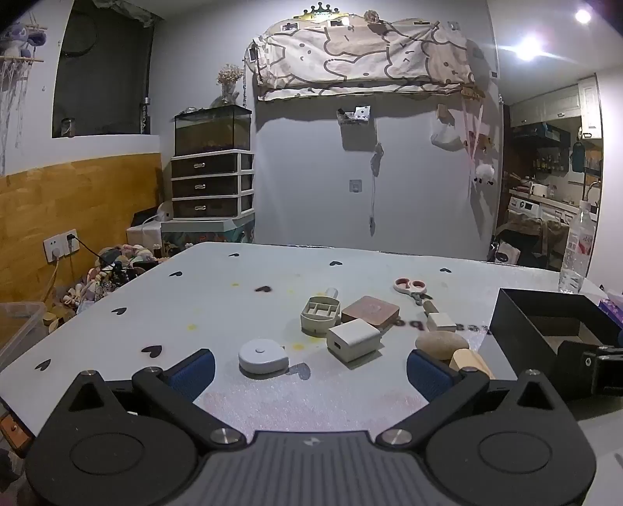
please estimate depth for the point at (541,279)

57.1 centimetres

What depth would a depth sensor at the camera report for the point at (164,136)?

125.3 centimetres

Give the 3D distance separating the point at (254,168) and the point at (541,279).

121.4 centimetres

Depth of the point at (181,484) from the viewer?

4.2 centimetres

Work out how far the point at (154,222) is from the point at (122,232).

16.5 centimetres

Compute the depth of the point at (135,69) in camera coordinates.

101.3 centimetres

